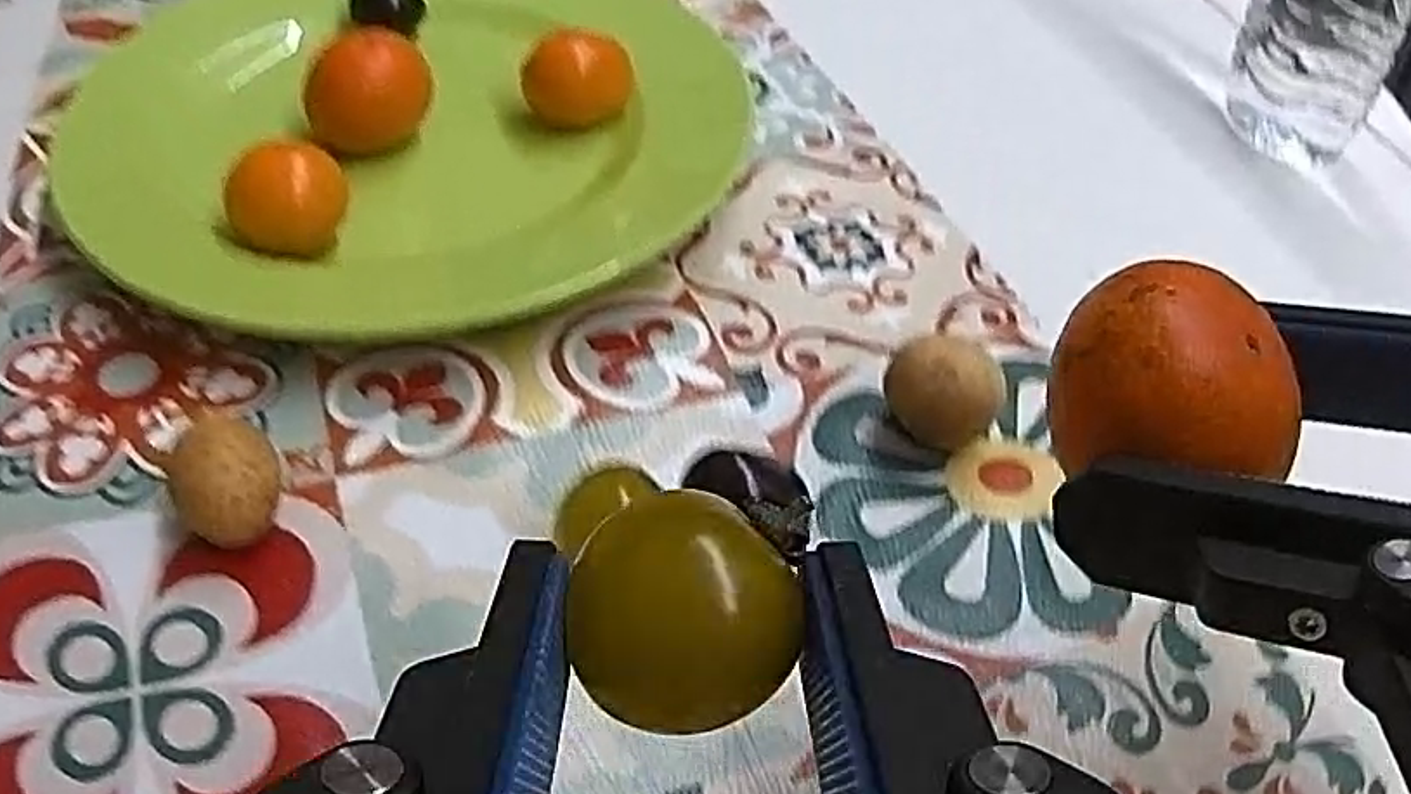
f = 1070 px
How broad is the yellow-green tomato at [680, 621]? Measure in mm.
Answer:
Something like 26 millimeters.
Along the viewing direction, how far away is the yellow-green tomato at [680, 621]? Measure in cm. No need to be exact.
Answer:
Its depth is about 11 centimeters.
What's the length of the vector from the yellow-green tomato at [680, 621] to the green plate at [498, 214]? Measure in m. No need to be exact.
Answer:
Close to 0.20 meters.
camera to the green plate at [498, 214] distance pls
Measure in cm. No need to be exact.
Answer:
About 30 centimeters.
